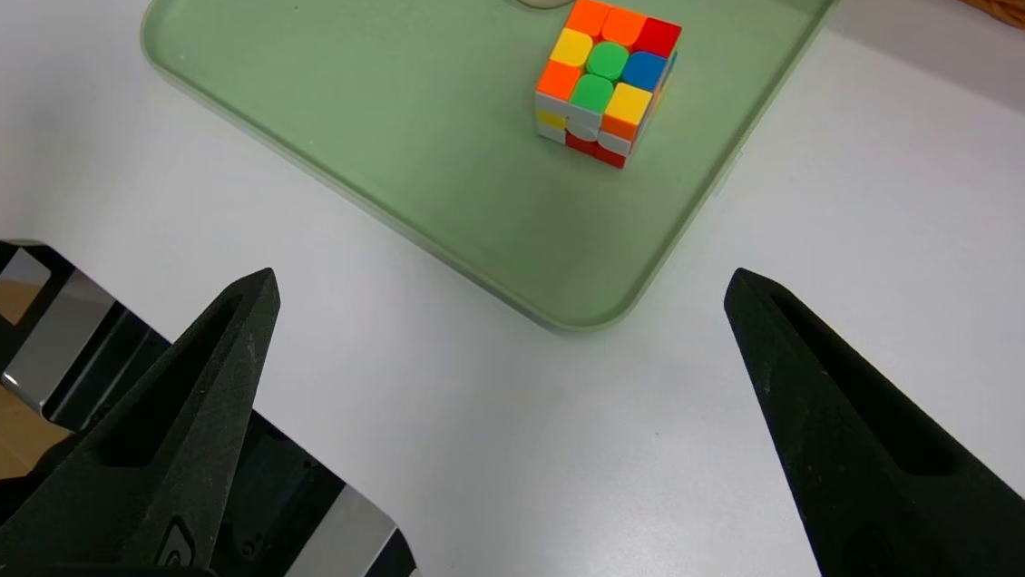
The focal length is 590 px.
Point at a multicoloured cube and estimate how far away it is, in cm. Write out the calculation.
Location: (611, 57)
Opposite edges: (550, 55), (658, 100)
Apparent size = √((658 - 550)² + (100 - 55)²) = 117 px
Actual size ≈ 5.8 cm
Distance from the camera = focal length × actual size / apparent size = 590 × 5.8 / 117 = 29.2 cm
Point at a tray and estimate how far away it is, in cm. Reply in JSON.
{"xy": [374, 73], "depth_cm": 37.6}
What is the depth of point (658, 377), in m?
0.322
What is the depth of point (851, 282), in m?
0.311
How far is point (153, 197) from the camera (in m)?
0.397
